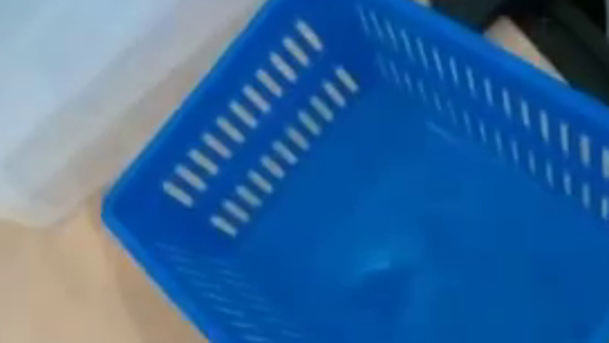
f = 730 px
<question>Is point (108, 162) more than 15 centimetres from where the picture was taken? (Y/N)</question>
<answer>Y</answer>
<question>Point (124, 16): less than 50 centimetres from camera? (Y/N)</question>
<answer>Y</answer>
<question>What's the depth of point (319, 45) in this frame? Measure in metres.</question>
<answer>0.259 metres</answer>
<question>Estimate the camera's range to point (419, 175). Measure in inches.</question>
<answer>9.9 inches</answer>
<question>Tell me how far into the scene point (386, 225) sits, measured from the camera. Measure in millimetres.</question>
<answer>250 millimetres</answer>
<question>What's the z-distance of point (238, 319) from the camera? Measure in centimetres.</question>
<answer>21.9 centimetres</answer>
